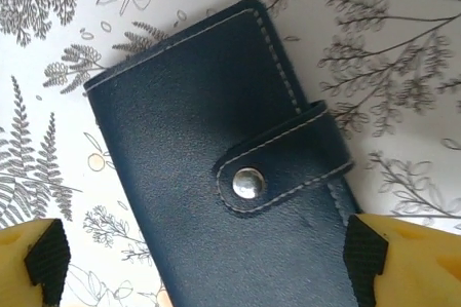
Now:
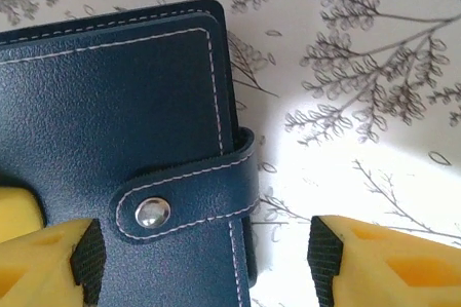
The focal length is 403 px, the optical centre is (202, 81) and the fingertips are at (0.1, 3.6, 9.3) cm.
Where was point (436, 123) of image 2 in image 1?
[446, 111]
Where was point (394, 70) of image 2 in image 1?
[405, 65]
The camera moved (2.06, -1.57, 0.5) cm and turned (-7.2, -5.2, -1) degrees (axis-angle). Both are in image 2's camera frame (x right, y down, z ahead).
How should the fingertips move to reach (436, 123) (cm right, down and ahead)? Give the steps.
In image 1: (446, 111)
Lens distortion: small
With the camera's turn undone = (446, 111) rotated by (7.2, 5.2, 1) degrees = (498, 65)
Shift in x = 498 − 436 = 62 px
Pixels from centre = 498 − 202 = 296 px
Depth = (focal length × move right − pixels from centre × move ahead) ÷ shift = (403 × 2.06 − 296 × 0.5) ÷ 62 = (830.18 − 148) ÷ 62 = 682.18 ÷ 62 = 11.0 cm
Right of the camera = (x − centre x) × depth ÷ focal length = (436 − 202) × 11.0 ÷ 403 = 6.4 cm
Down from the camera = (y − centre y) × depth ÷ focal length = (123 − 81) × 11.0 ÷ 403 = 1.1 cm
From the fingertips = (right, down, depth) − fingertips = (6.4, 1.1, 11.0) − (0.1, 3.6, 9.3) = (6.3, -2.5, 1.7) cm
Is that point where the fingertips would close? no
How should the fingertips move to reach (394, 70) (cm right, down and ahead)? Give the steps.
In image 1: (405, 65)
Lens distortion: small
With the camera's turn undone = (405, 65) rotated by (7.2, 5.2, 1) degrees = (457, 16)
Shift in x = 457 − 394 = 63 px
Pixels from centre = 457 − 202 = 255 px
Depth = (focal length × move right − pixels from centre × move ahead) ÷ shift = (403 × 2.06 − 255 × 0.5) ÷ 63 = (830.18 − 127.5) ÷ 63 = 702.68 ÷ 63 = 11.2 cm
Right of the camera = (x − centre x) × depth ÷ focal length = (394 − 202) × 11.2 ÷ 403 = 5.3 cm
Down from the camera = (y − centre y) × depth ÷ focal length = (70 − 81) × 11.2 ÷ 403 = -0.3 cm
From the fingertips = (right, down, depth) − fingertips = (5.3, -0.3, 11.2) − (0.1, 3.6, 9.3) = (5.2, -3.9, 1.9) cm
Is that point where the fingertips would close? no
